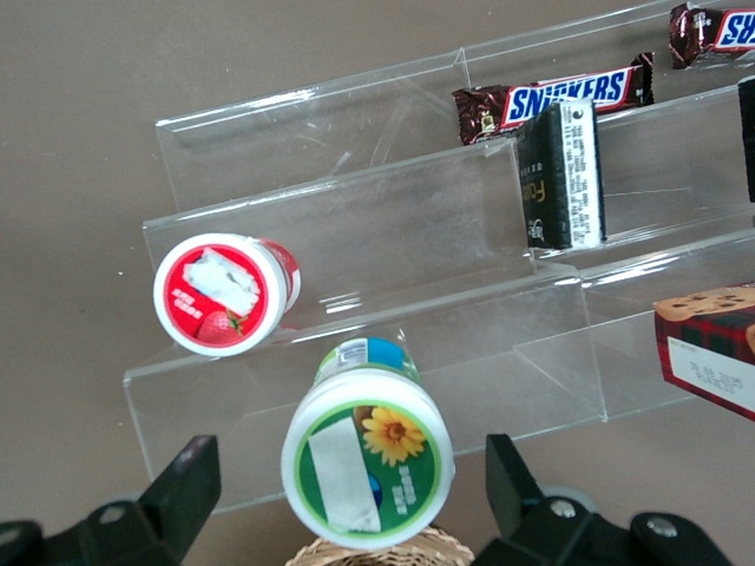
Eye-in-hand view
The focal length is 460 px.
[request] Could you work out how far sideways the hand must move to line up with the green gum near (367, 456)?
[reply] Right 0.5cm
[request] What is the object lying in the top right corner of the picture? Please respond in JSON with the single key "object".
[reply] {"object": "Snickers bar"}
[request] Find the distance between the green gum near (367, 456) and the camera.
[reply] ~14.0cm
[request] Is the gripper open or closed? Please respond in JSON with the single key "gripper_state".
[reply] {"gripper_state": "open"}
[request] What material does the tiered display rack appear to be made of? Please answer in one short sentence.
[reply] The rack appears to be made of clear plastic.
